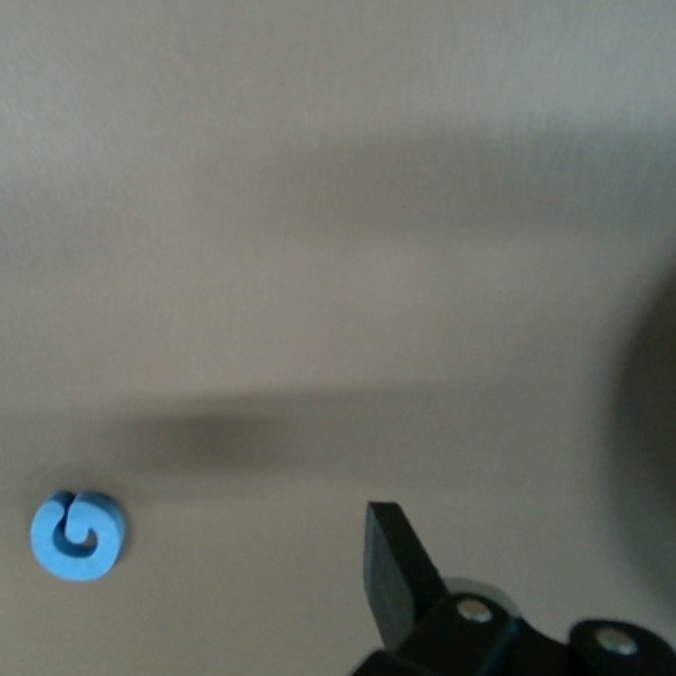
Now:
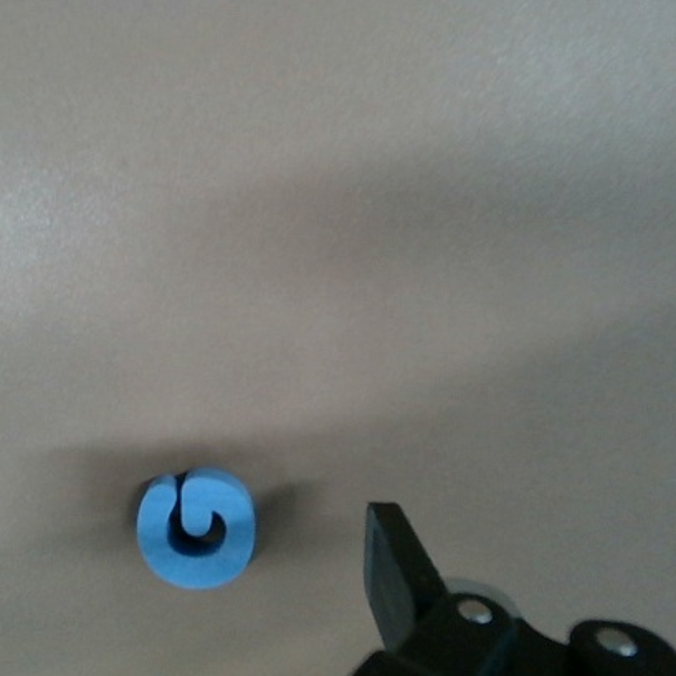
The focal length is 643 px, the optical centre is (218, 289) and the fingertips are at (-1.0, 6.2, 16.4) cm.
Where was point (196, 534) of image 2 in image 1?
[74, 542]
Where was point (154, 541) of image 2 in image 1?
[42, 540]
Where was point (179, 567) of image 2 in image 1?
[59, 562]
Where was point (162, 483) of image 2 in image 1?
[56, 500]
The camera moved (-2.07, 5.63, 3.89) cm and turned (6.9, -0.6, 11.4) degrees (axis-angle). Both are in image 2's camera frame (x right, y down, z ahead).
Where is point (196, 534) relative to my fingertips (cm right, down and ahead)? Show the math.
Match in image 1: (74, 542)
Lens distortion: small
Without the rotation = (74, 542) rotated by (-6.9, 0.6, -11.4) degrees = (136, 660)
Parallax in y = 660 - 534 = 126 px
Pixels from centre = 660 - 289 = 371 px
Depth = (focal length × move down - pixels from centre × move ahead) / parallax = (643 × 5.63 - 371 × 3.89) / 126 = (3620.09 - 1443.19) / 126 = 2176.9 / 126 = 17.3 cm
Right of the camera = (x - centre x) × depth / focal length = (196 - 218) × 17.3 / 643 = -0.6 cm
Down from the camera = (y - centre y) × depth / focal length = (534 - 289) × 17.3 / 643 = 6.6 cm
Offset = (right, down, depth) - fingertips = (-0.6, 6.6, 17.3) - (-1.0, 6.2, 16.4) = (0.4, 0.4, 0.9) cm
Is that point where the fingertips would close? maybe
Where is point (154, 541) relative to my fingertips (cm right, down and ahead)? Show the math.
Match in image 1: (42, 540)
Lens distortion: small
Without the rotation = (42, 540) rotated by (-6.9, 0.6, -11.4) degrees = (103, 665)
Parallax in y = 665 - 541 = 124 px
Pixels from centre = 665 - 289 = 376 px
Depth = (focal length × move down - pixels from centre × move ahead) / parallax = (643 × 5.63 - 376 × 3.89) / 124 = (3620.09 - 1462.64) / 124 = 2157.45 / 124 = 17.4 cm
Right of the camera = (x - centre x) × depth / focal length = (154 - 218) × 17.4 / 643 = -1.7 cm
Down from the camera = (y - centre y) × depth / focal length = (541 - 289) × 17.4 / 643 = 6.8 cm
Offset = (right, down, depth) - fingertips = (-1.7, 6.8, 17.4) - (-1.0, 6.2, 16.4) = (-0.7, 0.6, 1.0) cm
Is that point where the fingertips would close? maybe
